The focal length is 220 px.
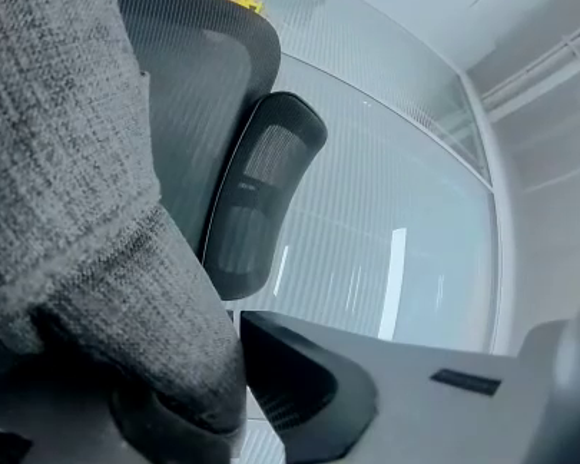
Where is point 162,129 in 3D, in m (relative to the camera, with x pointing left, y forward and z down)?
(0.147, 0.206, -0.120)

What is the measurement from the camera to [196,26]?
165 millimetres

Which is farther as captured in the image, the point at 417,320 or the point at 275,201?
the point at 417,320

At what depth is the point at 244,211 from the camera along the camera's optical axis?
337 mm

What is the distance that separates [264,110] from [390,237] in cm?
57.8

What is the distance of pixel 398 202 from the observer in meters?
0.725

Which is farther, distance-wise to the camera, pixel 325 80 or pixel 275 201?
pixel 325 80

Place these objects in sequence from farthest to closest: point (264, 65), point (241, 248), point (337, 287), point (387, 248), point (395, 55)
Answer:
point (395, 55) > point (387, 248) > point (337, 287) > point (241, 248) > point (264, 65)

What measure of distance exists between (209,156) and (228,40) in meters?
0.157

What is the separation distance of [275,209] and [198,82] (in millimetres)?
237

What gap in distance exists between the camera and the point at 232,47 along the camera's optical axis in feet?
0.678

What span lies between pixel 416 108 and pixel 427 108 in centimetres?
12.4

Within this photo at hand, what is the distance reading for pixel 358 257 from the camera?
62.6cm

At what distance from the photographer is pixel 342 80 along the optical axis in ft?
2.281

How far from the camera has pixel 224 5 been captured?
0.164 metres

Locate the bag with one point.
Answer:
[20,125]

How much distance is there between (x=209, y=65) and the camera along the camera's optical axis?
20.2 cm

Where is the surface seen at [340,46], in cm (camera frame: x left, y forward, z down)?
(-25.3, 73.5, -76.2)
